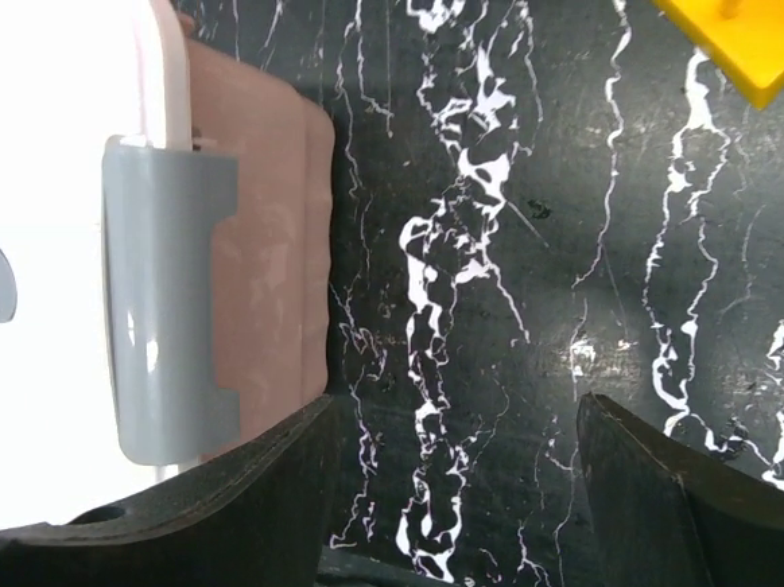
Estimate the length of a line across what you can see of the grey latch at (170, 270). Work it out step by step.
Real size ~ 10.2 cm
Opposite edges: (169, 150), (172, 463)
Apparent size = sqrt((172 - 169)**2 + (463 - 150)**2) = 313 px
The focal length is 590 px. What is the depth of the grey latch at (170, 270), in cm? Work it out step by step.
Depth = focal length * real size / apparent size = 590 * 10.2 / 313 = 19.2 cm
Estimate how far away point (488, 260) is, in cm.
30.6
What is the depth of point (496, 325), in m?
0.311
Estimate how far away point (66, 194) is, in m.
0.186
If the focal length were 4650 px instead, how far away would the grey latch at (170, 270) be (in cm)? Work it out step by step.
Depth = focal length * real size / apparent size = 4650 * 10.2 / 313 = 151.5 cm
